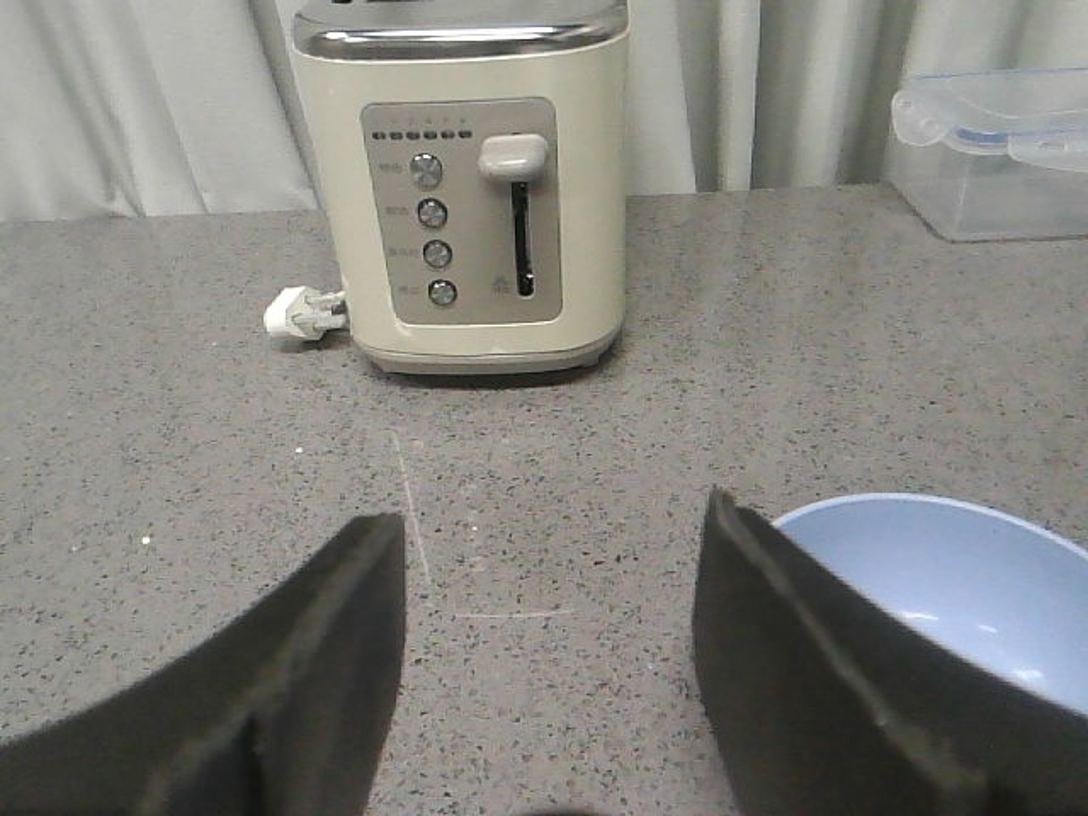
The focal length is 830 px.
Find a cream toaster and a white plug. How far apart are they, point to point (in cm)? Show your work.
Cream toaster: at (466, 118), depth: about 35.1 cm
White plug: at (300, 313), depth: about 46.9 cm
Difference in the image plane: about 12.8 cm
Depth difference = 46.9 - 35.1 = 11.8 cm
Straight-line distance = sqrt(difference in the image plane^2 + depth difference^2) = sqrt(12.8^2 + 11.8^2) = 17.4 cm
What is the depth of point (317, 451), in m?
0.406
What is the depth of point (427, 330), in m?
0.413
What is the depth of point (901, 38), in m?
0.614
